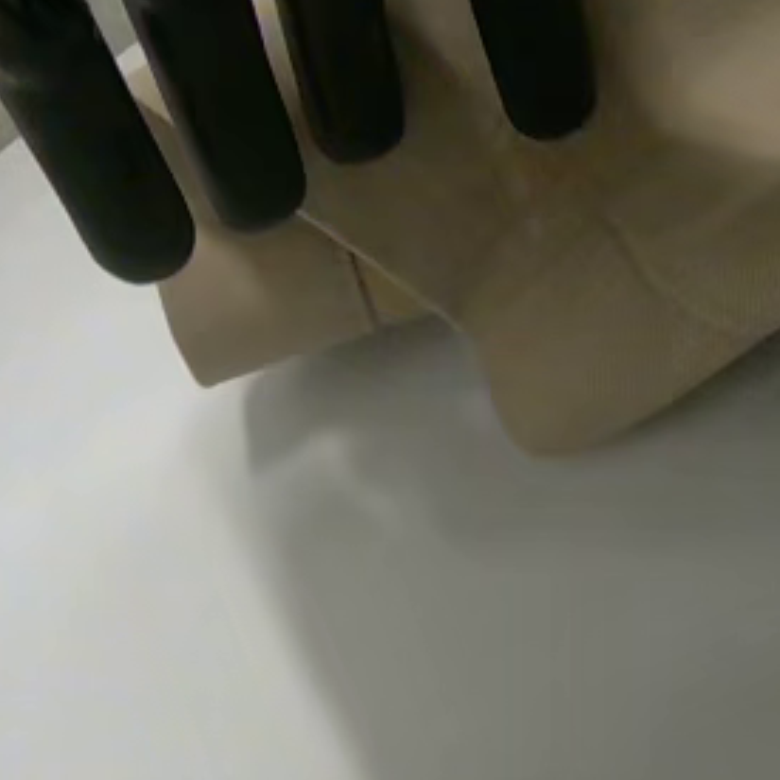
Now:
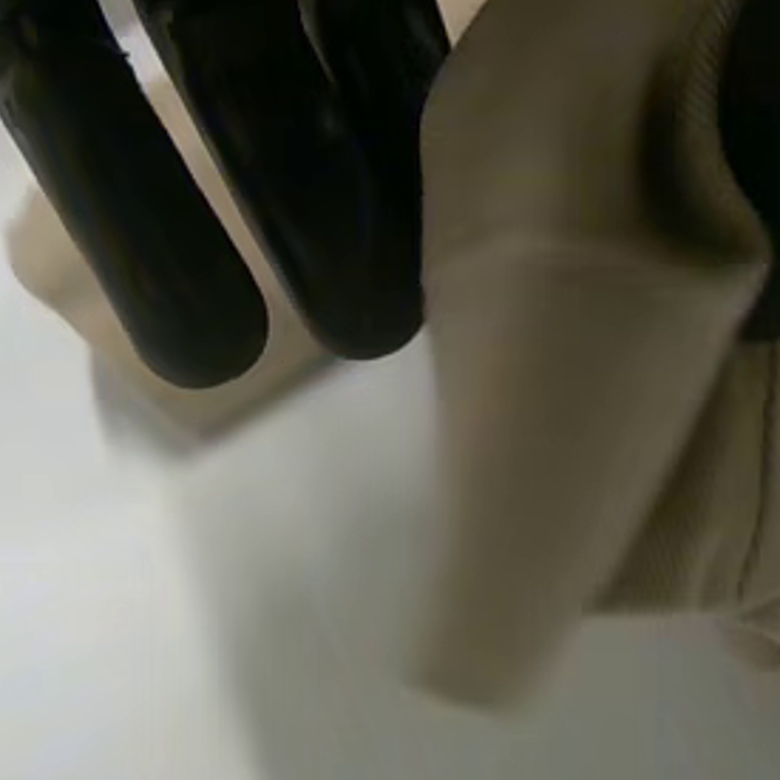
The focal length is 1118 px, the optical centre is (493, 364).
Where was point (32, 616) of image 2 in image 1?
[231, 617]
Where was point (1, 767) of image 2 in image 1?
[254, 779]
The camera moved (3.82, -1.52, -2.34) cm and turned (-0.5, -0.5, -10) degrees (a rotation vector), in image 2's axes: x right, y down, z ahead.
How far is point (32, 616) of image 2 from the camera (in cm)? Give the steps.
In image 1: (231, 617)
Lens distortion: small
With the camera's turn undone = (231, 617) rotated by (0.5, 0.5, 10) degrees = (203, 558)
Parallax in x = 203 − 32 = 171 px
Pixels from centre = 203 − 493 = -290 px
Depth = (focal length × move right − pixels from centre × move ahead) ÷ parallax = (1118 × 3.82 − (-290) × (-2.34)) ÷ 171 = (4270.76 − 678.6) ÷ 171 = 3592.16 ÷ 171 = 21.0 cm
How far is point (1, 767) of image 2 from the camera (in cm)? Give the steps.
In image 1: (254, 779)
Lens distortion: small
With the camera's turn undone = (254, 779) rotated by (0.5, 0.5, 10) degrees = (198, 720)
Parallax in x = 198 − 1 = 197 px
Pixels from centre = 198 − 493 = -295 px
Depth = (focal length × move right − pixels from centre × move ahead) ÷ parallax = (1118 × 3.82 − (-295) × (-2.34)) ÷ 197 = (4270.76 − 690.3) ÷ 197 = 3580.46 ÷ 197 = 18.2 cm
